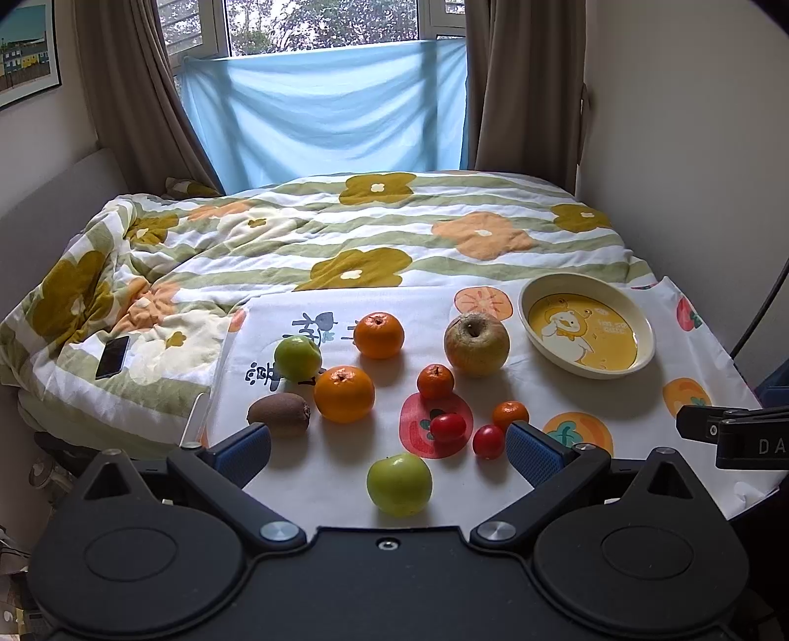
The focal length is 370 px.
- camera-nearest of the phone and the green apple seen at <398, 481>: green apple
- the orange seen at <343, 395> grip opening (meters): 0.060
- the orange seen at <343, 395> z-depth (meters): 0.348
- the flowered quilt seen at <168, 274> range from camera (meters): 0.965
